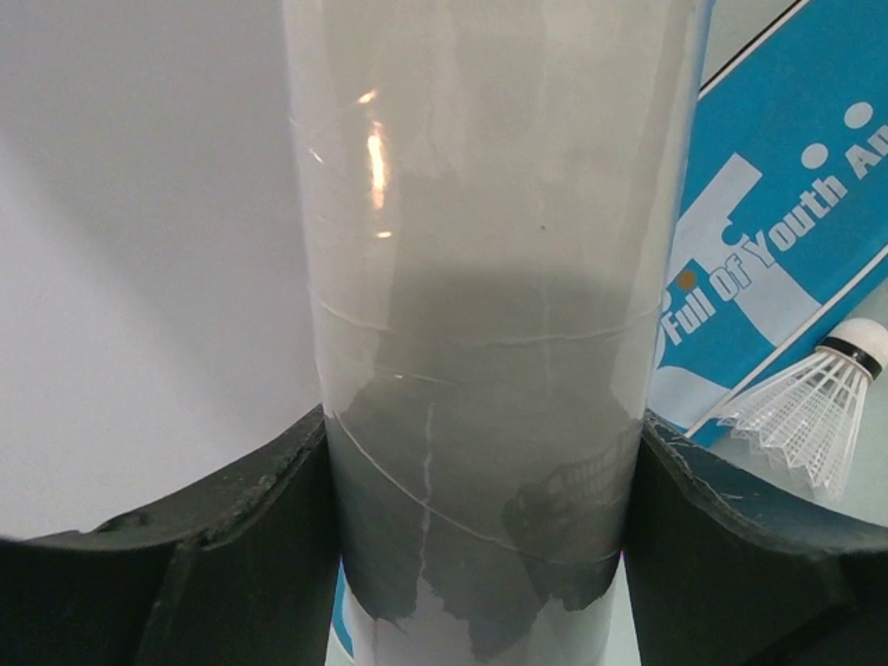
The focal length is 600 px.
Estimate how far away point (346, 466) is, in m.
0.102
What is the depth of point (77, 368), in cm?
54.2
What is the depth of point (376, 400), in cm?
8.8
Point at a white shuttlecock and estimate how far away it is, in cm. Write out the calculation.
Position in the image: (798, 412)
Edge pixels: (772, 461), (872, 321)
Apparent size = sqrt((872 - 772)**2 + (461 - 321)**2) = 172 px
Real size ~ 7.9 cm
Distance = focal length * real size / apparent size = 600 * 7.9 / 172 = 27.6 cm
